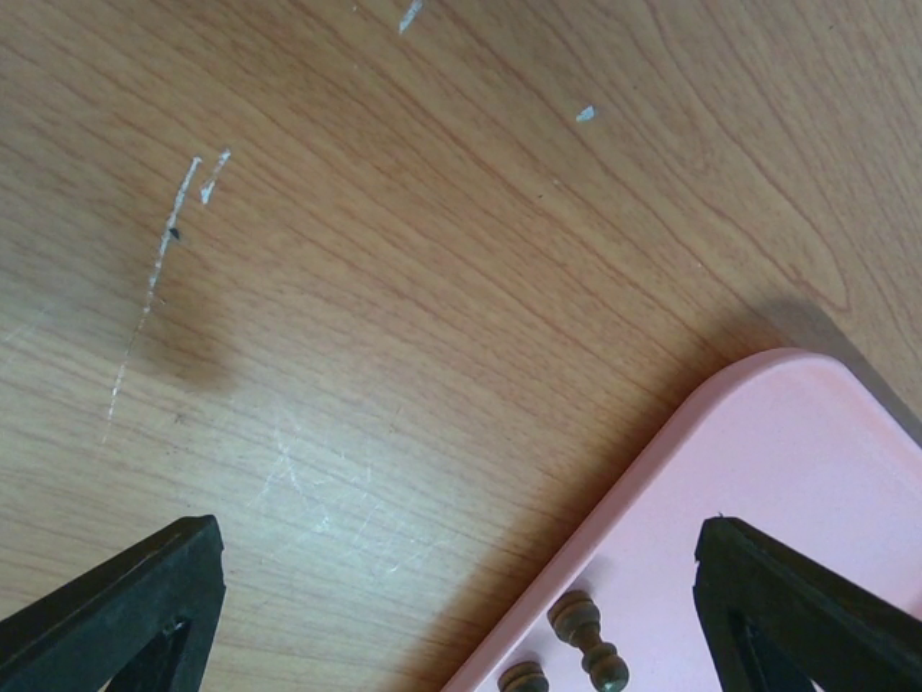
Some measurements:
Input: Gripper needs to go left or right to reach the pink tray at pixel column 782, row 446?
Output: right
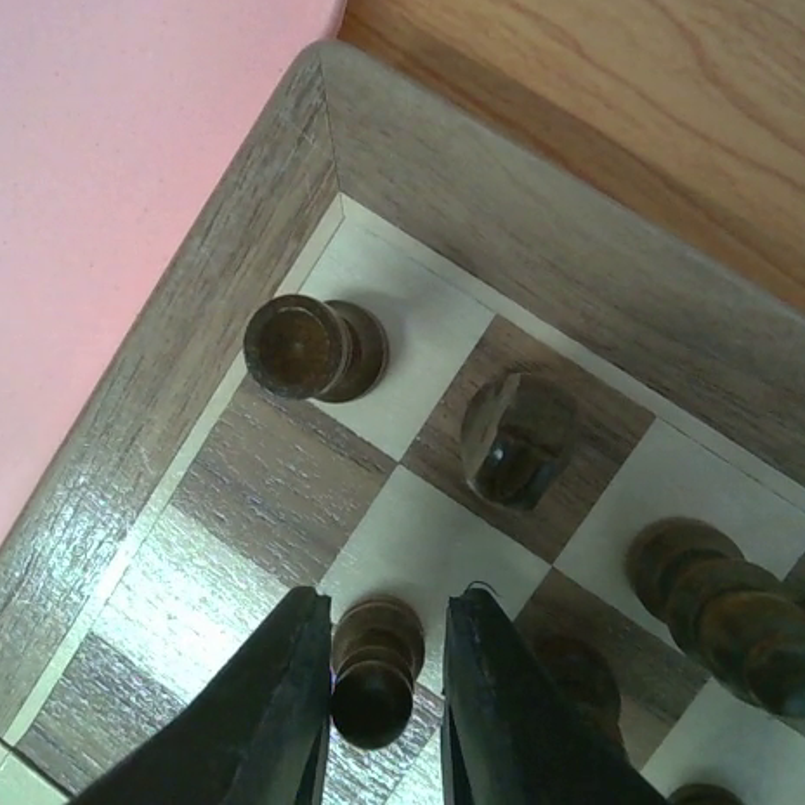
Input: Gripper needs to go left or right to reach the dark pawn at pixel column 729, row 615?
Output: right
